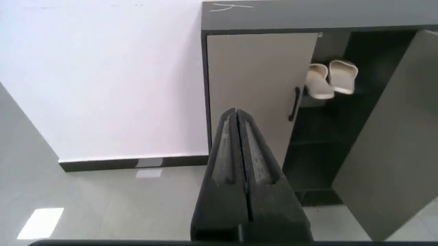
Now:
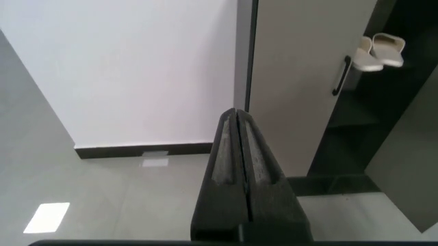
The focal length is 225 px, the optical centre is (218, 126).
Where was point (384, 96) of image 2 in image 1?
[346, 116]
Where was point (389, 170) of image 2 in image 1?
[350, 185]
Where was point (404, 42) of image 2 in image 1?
[357, 69]
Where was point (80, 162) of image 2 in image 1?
[64, 175]
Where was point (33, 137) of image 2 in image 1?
[21, 150]
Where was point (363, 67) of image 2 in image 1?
[316, 95]
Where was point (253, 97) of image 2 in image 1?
[213, 124]
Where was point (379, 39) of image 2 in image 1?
[337, 65]
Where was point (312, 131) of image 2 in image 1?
[274, 151]
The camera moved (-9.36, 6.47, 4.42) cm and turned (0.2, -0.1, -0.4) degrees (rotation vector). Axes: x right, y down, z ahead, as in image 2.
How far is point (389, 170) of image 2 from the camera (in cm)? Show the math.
Same point in image 1: (350, 185)
Lens distortion: small
With the camera's turn undone = (350, 185) rotated by (-0.2, 0.1, 0.4) degrees = (350, 187)
Disparity in x = 350 - 389 = -39 px
Pixels from centre = 350 - 218 = 132 px
Depth = (focal length * move right - pixels from centre * move ahead) / disparity = (225 * (-9.36) - 132 * 4.42) / (-39) = (-2106 - 583.44) / (-39) = -2689.44 / (-39) = 69.0 cm
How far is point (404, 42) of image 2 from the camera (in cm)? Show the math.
Same point in image 1: (357, 69)
Lens distortion: small
With the camera's turn undone = (357, 69) rotated by (-0.2, 0.1, 0.4) degrees = (358, 71)
Disparity in x = 358 - 404 = -46 px
Pixels from centre = 358 - 218 = 140 px
Depth = (focal length * move right - pixels from centre * move ahead) / disparity = (225 * (-9.36) - 140 * 4.42) / (-46) = (-2106 - 618.8) / (-46) = -2724.8 / (-46) = 59.2 cm
